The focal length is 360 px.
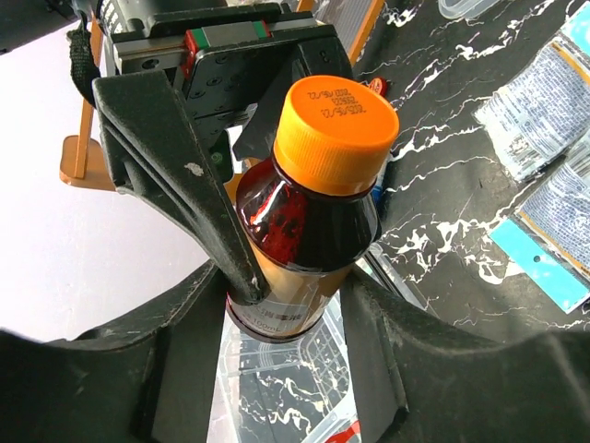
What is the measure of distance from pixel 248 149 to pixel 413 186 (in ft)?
0.724

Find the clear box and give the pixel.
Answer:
(286, 378)

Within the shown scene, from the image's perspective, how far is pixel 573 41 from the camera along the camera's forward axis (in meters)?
0.242

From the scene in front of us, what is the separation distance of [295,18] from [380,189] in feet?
0.882

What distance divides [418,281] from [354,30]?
0.316 m

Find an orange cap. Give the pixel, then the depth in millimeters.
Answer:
(336,120), 84 millimeters

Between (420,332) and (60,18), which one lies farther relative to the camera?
(60,18)

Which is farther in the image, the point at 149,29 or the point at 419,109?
the point at 419,109

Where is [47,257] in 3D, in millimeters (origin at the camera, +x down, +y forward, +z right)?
(55, 578, -389)

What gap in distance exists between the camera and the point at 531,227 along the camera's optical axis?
0.257 meters

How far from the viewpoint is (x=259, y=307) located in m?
0.124

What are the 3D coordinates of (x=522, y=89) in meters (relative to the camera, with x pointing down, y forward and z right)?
(-0.099, 0.265, 0.174)

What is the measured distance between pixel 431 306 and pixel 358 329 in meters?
0.278

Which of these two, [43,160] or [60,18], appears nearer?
[60,18]

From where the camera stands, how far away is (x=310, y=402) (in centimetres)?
46.7

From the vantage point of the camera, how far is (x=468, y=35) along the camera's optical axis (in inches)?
12.68

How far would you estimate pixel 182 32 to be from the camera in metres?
0.123

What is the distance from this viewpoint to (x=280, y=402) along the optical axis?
529 millimetres

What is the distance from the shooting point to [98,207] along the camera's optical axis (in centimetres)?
63.3
